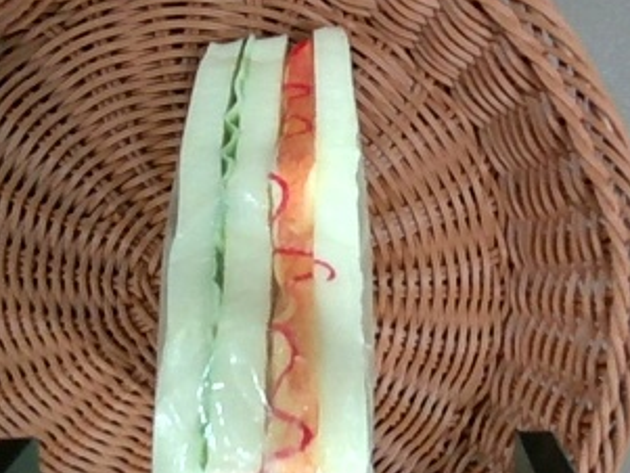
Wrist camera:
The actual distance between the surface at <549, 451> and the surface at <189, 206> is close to 4.9 inches.
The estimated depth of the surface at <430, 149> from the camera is 11.0 inches.
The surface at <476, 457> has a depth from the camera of 11.8 inches.
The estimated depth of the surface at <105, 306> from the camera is 11.8 inches.
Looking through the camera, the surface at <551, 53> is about 9.2 inches away.
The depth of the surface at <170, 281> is 8.4 inches.
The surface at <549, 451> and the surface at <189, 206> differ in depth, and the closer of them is the surface at <549, 451>.
